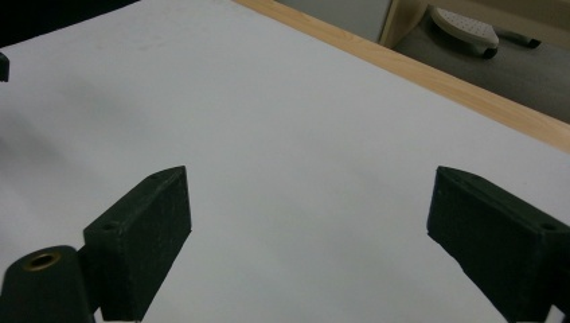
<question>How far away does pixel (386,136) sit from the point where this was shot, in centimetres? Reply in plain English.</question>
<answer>The range from the camera to pixel (386,136) is 30.0 centimetres.</answer>
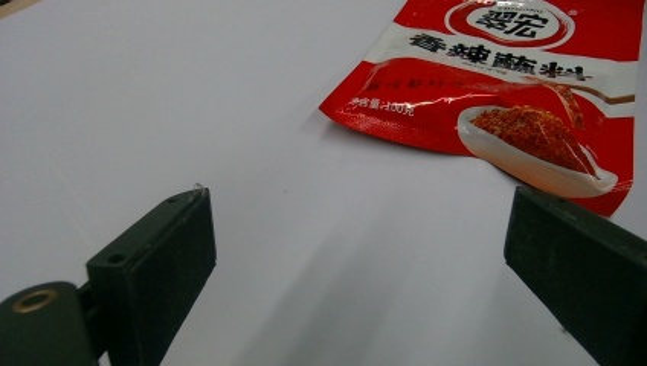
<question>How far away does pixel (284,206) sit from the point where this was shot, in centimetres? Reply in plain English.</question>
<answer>The range from the camera to pixel (284,206) is 16.9 centimetres.</answer>
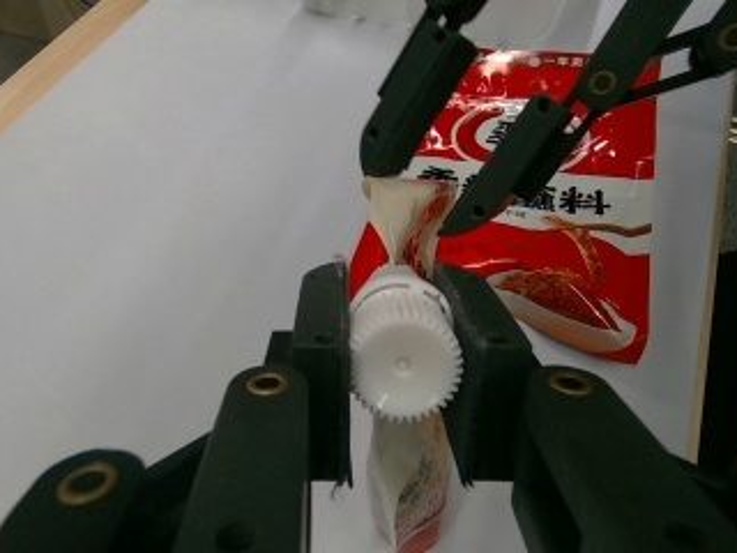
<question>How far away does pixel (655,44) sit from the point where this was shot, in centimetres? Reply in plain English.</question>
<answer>The range from the camera to pixel (655,44) is 10.7 centimetres.</answer>
